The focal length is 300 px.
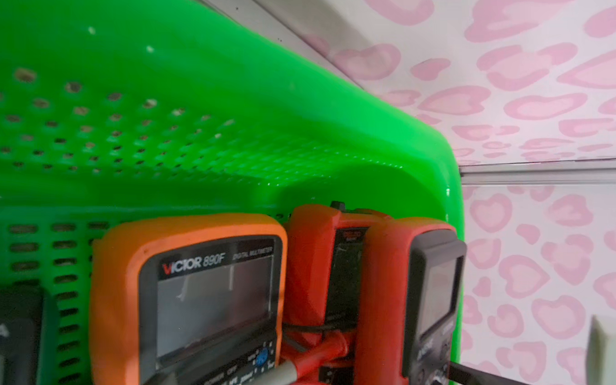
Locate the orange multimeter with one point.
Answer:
(197,296)

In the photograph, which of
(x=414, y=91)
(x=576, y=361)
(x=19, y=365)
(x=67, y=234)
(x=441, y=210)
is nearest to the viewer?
(x=19, y=365)

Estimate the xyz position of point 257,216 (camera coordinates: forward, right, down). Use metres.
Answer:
(0.138, -0.023, 0.011)

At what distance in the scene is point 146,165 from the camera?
0.392 feet

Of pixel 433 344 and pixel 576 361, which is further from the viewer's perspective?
pixel 576 361

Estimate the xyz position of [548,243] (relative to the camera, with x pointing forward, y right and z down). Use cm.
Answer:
(50.4, 41.7, 8.4)

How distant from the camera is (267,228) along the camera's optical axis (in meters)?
0.136

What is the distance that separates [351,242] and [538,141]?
1.249 ft

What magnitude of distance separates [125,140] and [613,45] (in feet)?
0.994

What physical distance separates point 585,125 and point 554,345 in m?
0.357

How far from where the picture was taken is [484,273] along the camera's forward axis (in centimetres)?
55.9

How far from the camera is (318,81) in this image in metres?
0.103

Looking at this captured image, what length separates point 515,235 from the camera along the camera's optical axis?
0.535 meters

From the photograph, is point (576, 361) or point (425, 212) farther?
point (576, 361)

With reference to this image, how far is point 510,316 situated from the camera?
0.524m

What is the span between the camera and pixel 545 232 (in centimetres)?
50.8

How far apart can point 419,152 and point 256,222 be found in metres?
0.086

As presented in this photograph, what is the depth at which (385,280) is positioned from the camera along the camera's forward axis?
0.136m
